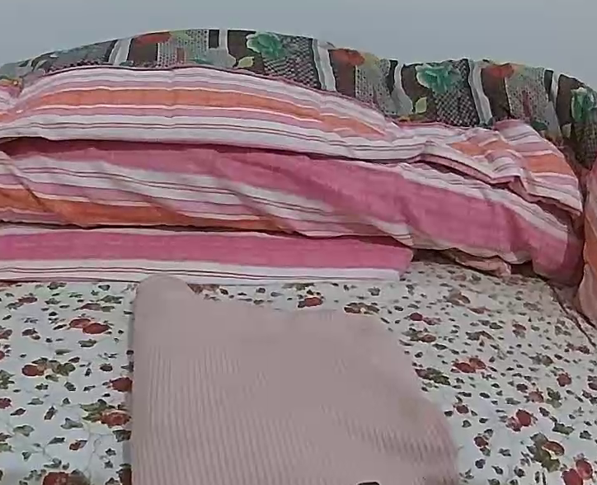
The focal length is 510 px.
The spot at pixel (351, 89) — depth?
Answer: ~76.3 cm
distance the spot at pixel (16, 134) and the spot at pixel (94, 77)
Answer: ~13.7 cm
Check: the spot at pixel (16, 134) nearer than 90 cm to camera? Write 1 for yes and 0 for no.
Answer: 1
